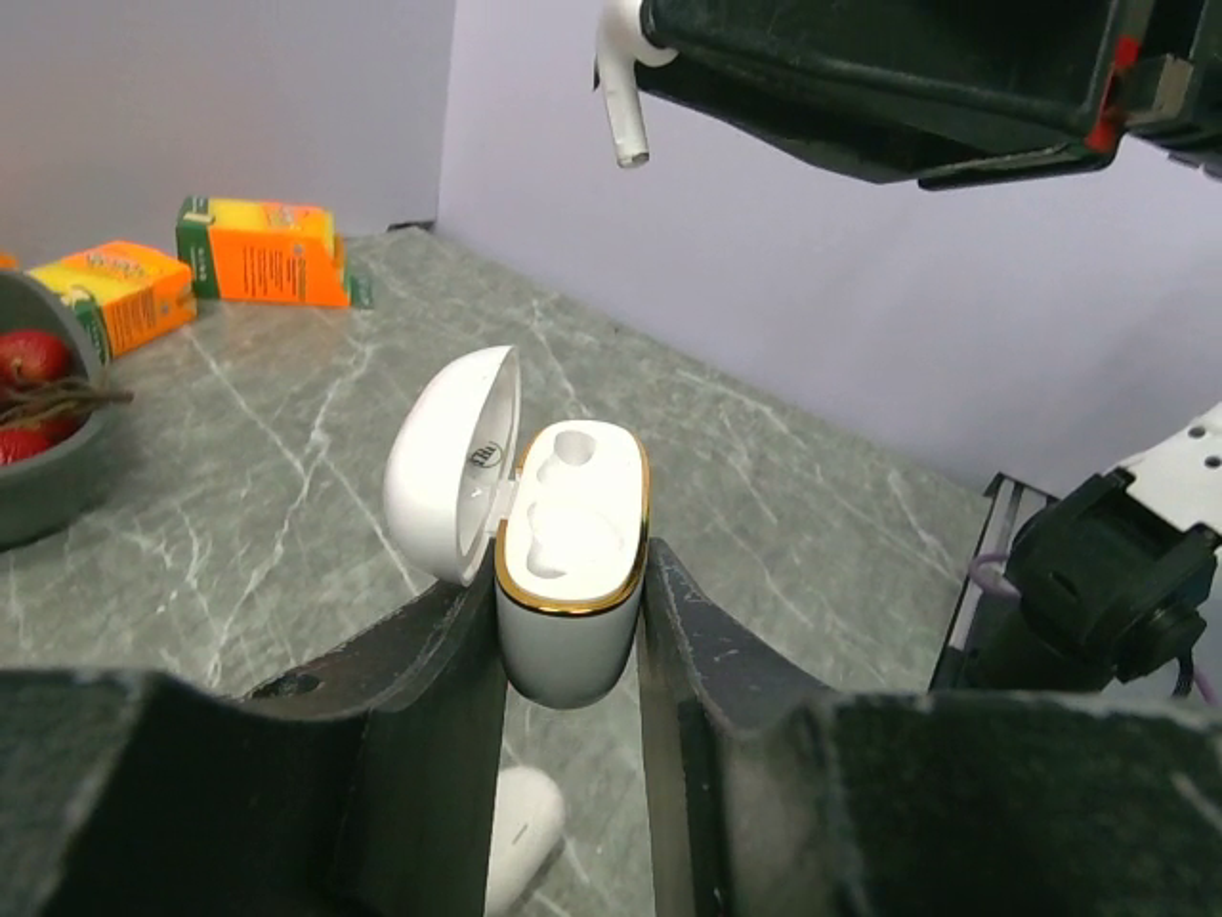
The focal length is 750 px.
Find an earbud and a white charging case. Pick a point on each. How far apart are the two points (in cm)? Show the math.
Earbud: pixel (625, 46), depth ≈ 12.5 cm
White charging case: pixel (566, 516), depth ≈ 11.8 cm
Difference across the image ≈ 7.9 cm
Depth difference = 12.5 − 11.8 = 0.7 cm
Total distance = √(difference across the image² + depth difference²) = √(7.9² + 0.7²) = 7.9 cm
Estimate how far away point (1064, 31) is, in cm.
12.7
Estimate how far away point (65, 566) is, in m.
0.398
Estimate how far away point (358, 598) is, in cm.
42.3
